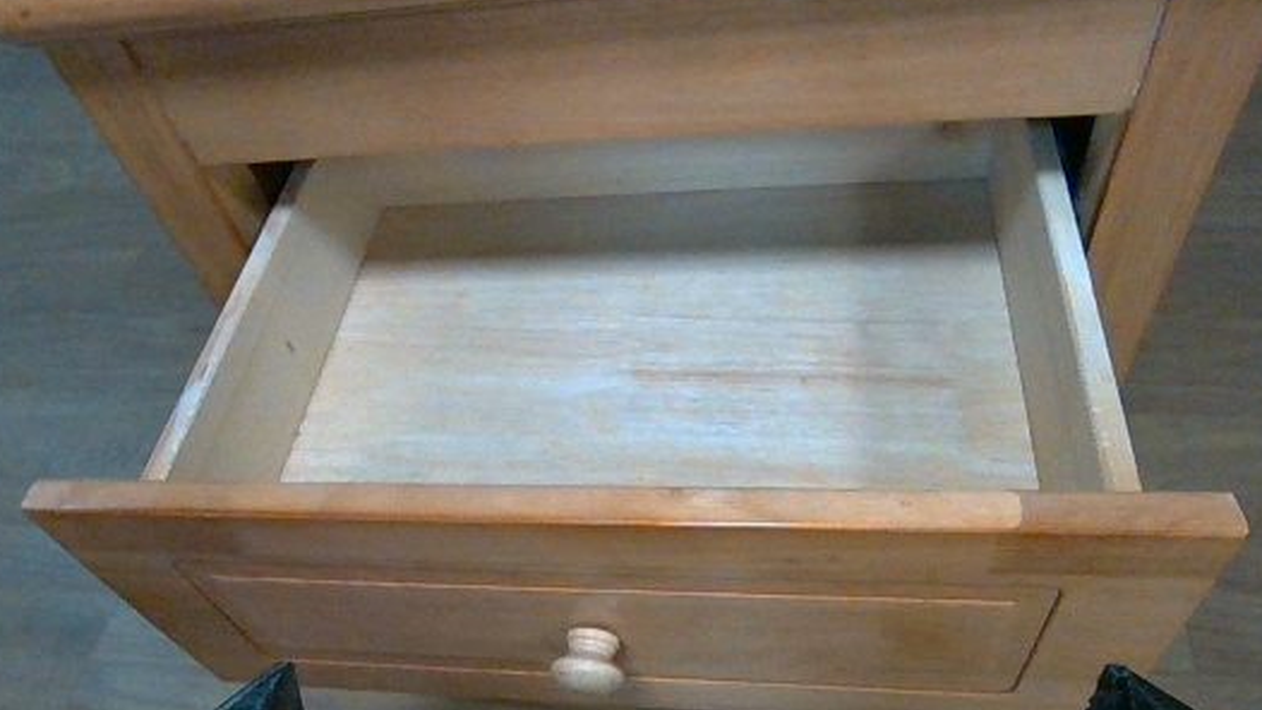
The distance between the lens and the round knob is 336 mm.
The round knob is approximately 21 mm in width.
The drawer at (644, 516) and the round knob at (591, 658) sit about 76 mm from each other.
